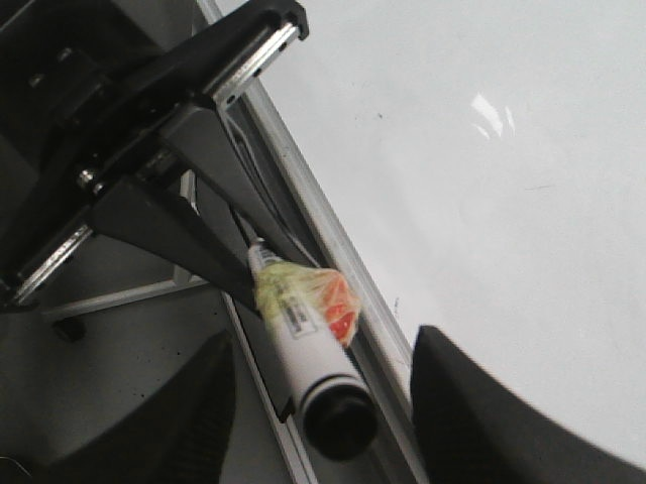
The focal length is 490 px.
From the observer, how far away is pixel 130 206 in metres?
0.167

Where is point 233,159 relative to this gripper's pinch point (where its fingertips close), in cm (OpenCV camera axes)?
(-3.3, -5.6, 5.2)

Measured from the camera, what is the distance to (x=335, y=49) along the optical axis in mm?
409

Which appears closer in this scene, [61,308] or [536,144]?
[536,144]

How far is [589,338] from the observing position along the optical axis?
0.879 feet

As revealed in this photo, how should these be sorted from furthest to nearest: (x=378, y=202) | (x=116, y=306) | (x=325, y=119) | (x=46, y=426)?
1. (x=116, y=306)
2. (x=46, y=426)
3. (x=325, y=119)
4. (x=378, y=202)

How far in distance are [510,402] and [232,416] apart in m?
0.056

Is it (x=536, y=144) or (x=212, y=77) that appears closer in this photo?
(x=212, y=77)

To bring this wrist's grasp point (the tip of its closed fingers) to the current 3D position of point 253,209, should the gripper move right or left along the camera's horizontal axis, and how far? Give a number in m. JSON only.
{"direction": "left", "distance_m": 0.026}

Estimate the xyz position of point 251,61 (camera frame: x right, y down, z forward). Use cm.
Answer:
(-2.8, -6.3, 18.4)

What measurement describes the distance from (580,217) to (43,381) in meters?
1.142

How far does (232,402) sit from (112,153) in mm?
107

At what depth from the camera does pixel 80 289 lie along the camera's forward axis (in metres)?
1.211

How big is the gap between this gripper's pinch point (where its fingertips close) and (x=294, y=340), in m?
0.011

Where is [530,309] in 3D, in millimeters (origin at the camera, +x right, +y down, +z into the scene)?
(118, 45, 288)

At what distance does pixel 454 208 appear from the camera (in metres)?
0.325

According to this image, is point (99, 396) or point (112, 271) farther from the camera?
point (112, 271)

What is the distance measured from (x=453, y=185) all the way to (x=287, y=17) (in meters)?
0.180

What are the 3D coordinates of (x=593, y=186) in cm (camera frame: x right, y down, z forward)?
(14.9, -2.6, 28.0)

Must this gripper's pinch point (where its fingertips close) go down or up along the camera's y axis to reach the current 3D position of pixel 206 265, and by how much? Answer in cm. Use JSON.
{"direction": "up", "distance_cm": 2.0}

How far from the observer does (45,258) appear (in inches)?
7.26

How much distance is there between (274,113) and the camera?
44.1 cm

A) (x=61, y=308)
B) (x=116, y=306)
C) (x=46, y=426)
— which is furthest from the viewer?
(x=116, y=306)

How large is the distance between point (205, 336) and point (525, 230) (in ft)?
3.426

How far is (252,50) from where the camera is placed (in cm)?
18.4

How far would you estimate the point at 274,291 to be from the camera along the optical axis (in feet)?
0.468

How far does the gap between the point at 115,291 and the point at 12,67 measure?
115.4 cm
